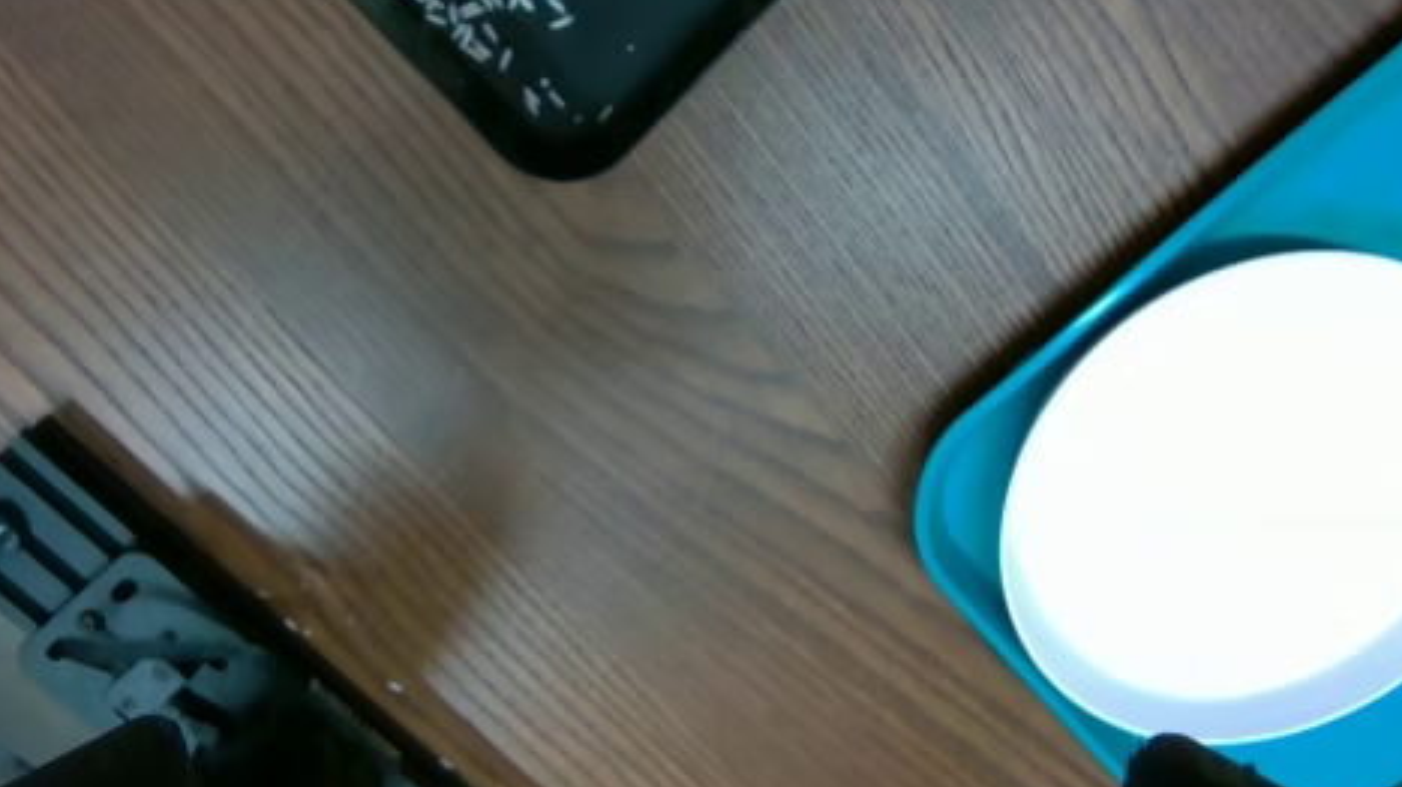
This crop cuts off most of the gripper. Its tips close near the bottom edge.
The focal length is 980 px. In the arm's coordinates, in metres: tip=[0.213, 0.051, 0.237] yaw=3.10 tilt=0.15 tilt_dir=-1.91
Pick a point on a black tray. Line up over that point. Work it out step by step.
Black tray: pixel (655, 10)
Spot straight below the gripper: (631, 299)
Gap right in the picture ≈ 0.007 m
Gap up in the picture ≈ 0.090 m
Picture right, in the arm's axes = (cos(yaw), sin(yaw)) = (cos(3.10), sin(3.10)) = (-0.999, 0.042)
Picture up, in the arm's axes = (-sin(yaw), cos(yaw)) = (-0.042, -0.999)
Move = gap right × picture right + gap up × picture up = 0.007 × (-0.999, 0.042) + 0.090 × (-0.042, -0.999) = (-0.011, -0.090) m
New position = tip + move = (0.213, 0.051) + (-0.011, -0.090) = (0.202, -0.039) m
Length of the move = √((-0.011)² + (-0.090)²) = 0.091 m
Already lined up (within 0.02 m)? 0.091 ≥ 0.02, so no
